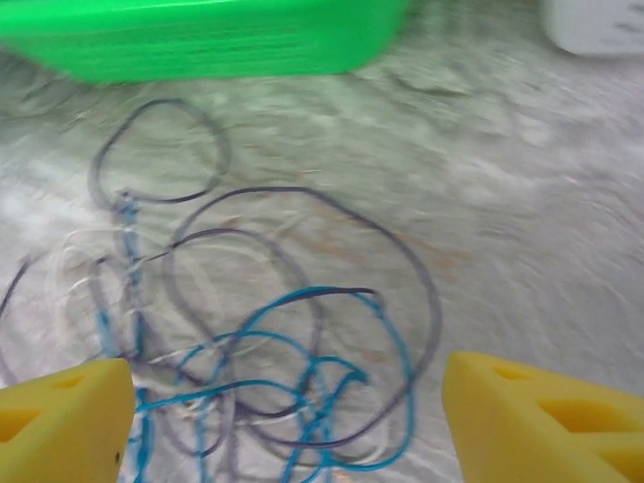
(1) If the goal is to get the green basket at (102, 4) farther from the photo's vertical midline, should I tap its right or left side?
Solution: right
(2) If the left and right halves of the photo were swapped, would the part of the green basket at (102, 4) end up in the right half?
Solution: yes
